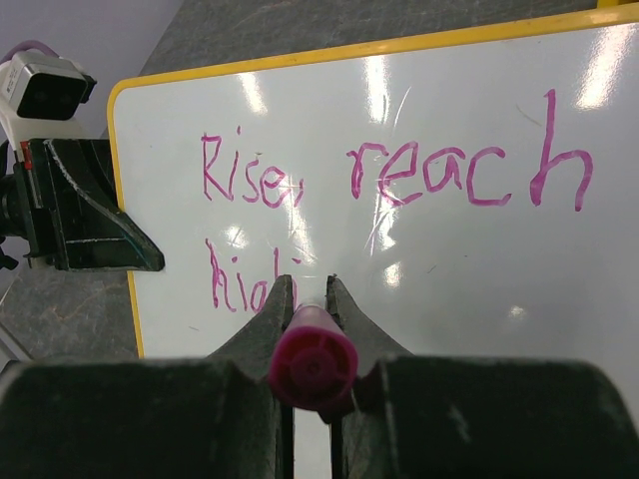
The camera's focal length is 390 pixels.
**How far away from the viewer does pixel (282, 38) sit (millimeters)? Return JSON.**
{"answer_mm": 526}

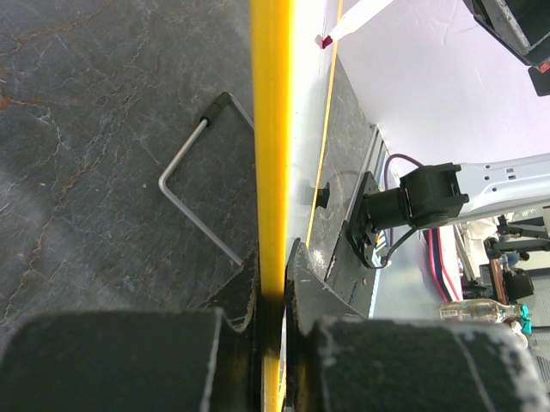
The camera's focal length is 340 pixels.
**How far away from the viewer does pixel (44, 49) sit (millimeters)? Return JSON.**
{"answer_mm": 199}

